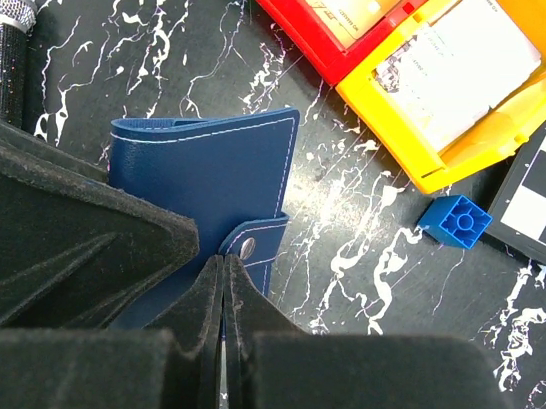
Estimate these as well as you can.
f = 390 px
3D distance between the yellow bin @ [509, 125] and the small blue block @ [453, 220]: 8.2 centimetres.
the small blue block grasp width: 4.6 centimetres.
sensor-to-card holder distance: 13.0 centimetres.
